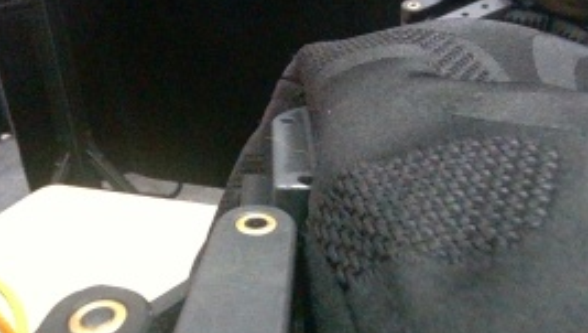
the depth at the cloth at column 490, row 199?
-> 0.2 ft.
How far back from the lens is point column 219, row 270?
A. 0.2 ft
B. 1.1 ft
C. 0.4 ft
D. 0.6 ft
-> A.
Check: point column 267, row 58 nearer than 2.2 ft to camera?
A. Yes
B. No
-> B.
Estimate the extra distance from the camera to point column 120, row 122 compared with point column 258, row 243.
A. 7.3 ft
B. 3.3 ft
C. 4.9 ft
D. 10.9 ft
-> C.
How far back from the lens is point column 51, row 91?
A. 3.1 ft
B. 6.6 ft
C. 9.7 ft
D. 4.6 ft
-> D.
